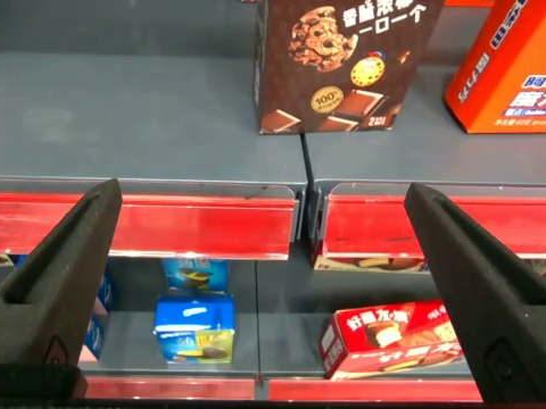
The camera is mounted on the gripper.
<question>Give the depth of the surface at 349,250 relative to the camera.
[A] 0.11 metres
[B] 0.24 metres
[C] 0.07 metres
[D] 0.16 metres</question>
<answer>B</answer>
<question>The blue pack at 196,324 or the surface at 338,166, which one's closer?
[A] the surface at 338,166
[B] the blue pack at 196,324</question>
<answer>A</answer>
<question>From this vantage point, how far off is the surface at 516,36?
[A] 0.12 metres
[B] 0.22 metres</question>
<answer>B</answer>
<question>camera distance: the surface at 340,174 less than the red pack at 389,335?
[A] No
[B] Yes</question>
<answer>B</answer>
